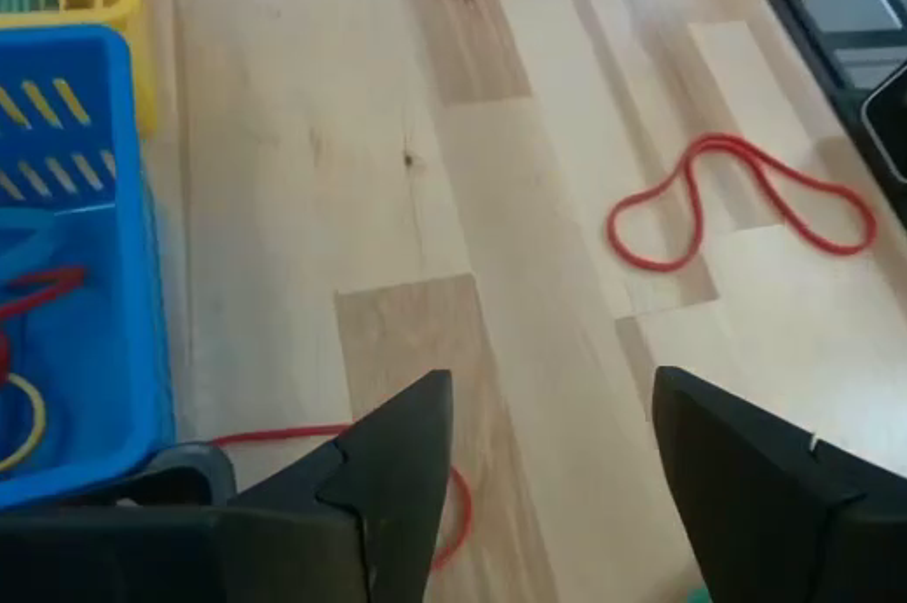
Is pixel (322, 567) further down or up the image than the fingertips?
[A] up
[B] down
[B]
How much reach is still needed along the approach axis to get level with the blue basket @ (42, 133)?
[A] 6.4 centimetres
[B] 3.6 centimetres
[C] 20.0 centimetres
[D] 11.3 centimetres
[A]
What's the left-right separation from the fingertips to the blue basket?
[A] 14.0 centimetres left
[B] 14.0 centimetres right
[A]
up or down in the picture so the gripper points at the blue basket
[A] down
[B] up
[B]
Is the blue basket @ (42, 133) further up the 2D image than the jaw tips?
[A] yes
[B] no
[A]
